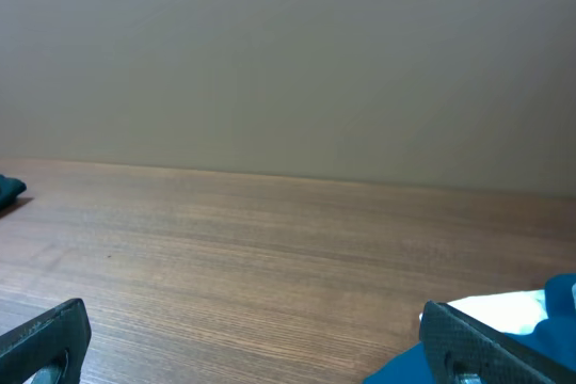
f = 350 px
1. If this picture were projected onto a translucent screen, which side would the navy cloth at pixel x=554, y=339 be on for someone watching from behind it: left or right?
Left.
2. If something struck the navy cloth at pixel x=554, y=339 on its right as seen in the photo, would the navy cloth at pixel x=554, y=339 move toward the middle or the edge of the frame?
The middle.
